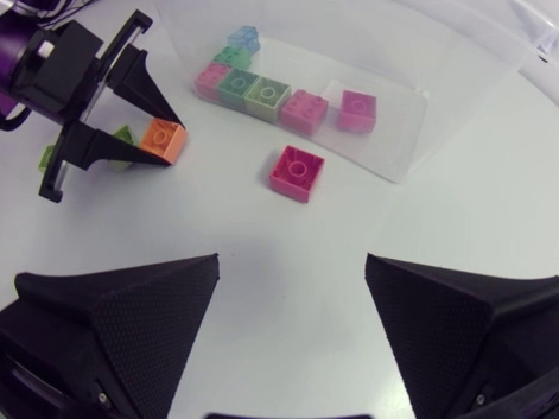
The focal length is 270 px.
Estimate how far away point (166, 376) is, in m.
0.060
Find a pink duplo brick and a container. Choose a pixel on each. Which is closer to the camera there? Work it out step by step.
Pink duplo brick: pixel (294, 175), depth ≈ 20.2 cm
Container: pixel (420, 50), depth ≈ 11.2 cm
Compare the depths: 11.2 < 20.2
Closer to the camera: container
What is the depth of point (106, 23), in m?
0.382
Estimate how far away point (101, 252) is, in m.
0.183
